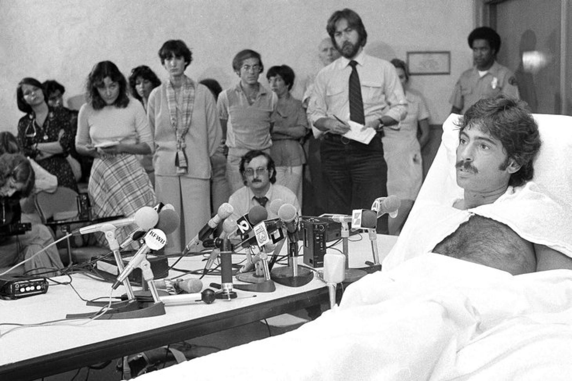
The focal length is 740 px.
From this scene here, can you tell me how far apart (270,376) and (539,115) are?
153cm

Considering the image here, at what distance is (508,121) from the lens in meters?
2.34

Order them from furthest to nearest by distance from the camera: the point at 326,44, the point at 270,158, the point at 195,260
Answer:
the point at 326,44, the point at 270,158, the point at 195,260

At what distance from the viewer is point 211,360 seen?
1549mm

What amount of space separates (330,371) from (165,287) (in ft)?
3.61

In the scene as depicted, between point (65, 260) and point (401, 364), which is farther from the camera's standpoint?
point (65, 260)

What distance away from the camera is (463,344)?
1.71m

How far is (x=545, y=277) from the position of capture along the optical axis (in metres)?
1.97

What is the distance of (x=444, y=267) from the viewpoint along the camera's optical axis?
6.61ft

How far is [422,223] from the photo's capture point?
8.01ft

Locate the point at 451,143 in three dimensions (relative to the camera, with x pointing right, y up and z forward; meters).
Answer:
(0.60, 0.17, 2.69)

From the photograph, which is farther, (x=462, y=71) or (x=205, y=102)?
(x=462, y=71)

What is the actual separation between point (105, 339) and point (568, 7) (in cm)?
449

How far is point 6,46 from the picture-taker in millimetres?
6242

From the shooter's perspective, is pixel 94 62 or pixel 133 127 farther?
pixel 94 62

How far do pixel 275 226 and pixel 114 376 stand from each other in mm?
1001

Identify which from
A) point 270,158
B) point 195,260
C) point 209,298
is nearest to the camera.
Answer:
point 209,298

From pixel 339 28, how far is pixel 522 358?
3373 millimetres

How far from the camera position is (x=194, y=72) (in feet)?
21.1

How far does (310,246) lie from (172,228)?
2.15 feet

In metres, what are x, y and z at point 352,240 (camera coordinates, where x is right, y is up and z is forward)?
(0.30, -0.23, 3.38)

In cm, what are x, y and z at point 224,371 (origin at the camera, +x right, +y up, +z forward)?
(-12, -36, 150)

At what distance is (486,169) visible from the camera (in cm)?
235
